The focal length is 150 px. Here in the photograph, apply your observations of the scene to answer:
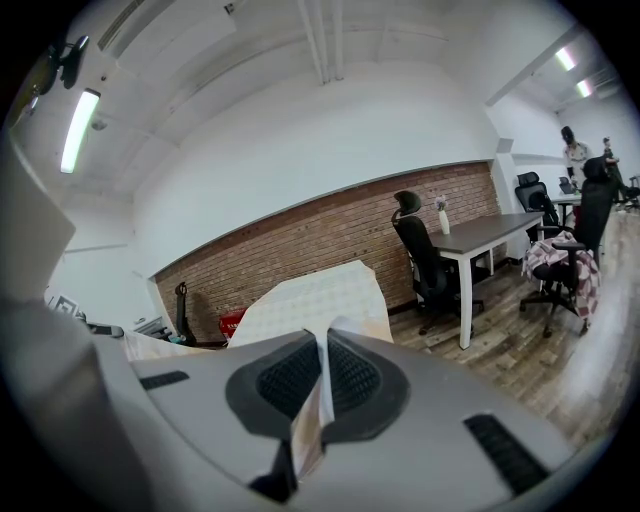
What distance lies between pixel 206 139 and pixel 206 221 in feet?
3.544

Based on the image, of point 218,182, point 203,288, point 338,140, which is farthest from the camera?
point 203,288

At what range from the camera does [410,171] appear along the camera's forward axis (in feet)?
4.011

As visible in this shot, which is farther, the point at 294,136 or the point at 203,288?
the point at 203,288

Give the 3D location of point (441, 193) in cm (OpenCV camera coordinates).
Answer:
(131.7, -69.4, 131.0)

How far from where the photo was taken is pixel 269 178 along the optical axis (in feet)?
4.489

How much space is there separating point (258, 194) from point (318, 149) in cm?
74.7

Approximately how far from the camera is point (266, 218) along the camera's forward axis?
1575mm

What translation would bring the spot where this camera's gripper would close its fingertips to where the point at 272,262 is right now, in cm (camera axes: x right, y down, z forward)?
(-54.0, 1.0, 154.4)

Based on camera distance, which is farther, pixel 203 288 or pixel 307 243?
pixel 203 288

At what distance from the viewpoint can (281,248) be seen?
1611 mm

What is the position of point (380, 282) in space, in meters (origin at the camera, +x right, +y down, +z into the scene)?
(0.642, 0.276, 1.543)

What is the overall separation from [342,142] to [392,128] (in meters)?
0.544

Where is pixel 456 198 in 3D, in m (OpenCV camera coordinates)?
(1.531, -0.661, 1.291)

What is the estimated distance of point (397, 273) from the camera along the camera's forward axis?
1505mm

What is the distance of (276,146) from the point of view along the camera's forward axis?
4.260 ft

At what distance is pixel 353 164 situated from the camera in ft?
4.144

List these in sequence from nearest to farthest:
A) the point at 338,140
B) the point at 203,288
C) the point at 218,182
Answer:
the point at 338,140, the point at 218,182, the point at 203,288

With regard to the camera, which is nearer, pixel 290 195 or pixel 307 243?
pixel 290 195

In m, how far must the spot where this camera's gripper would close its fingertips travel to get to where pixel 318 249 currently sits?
1.464

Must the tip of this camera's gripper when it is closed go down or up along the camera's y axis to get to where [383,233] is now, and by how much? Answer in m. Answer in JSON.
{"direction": "up", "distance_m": 0.293}

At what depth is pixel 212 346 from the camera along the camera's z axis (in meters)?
2.039

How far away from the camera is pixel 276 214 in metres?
1.554

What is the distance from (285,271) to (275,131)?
152.8 centimetres

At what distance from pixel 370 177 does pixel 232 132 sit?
1.647 m

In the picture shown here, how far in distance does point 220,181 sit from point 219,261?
0.992 meters

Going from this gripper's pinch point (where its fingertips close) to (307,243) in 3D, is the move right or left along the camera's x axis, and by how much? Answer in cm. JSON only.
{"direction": "left", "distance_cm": 13.4}
